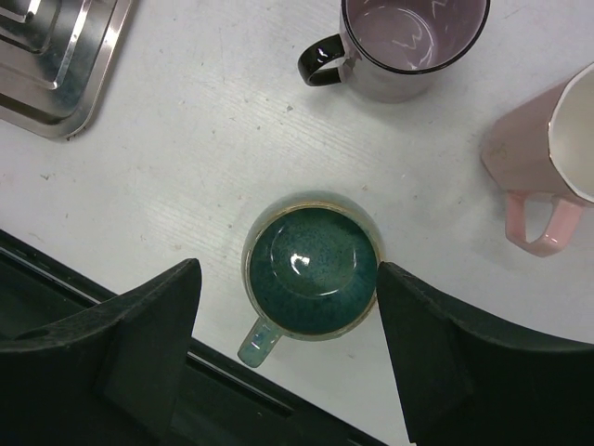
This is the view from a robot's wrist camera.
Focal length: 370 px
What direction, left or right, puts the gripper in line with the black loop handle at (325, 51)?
Right.

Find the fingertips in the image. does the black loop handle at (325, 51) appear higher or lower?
Higher.

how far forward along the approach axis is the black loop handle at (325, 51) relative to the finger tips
15.2 centimetres.

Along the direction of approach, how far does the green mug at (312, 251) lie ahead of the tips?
9.9 centimetres.

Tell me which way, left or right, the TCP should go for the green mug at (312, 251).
Right.

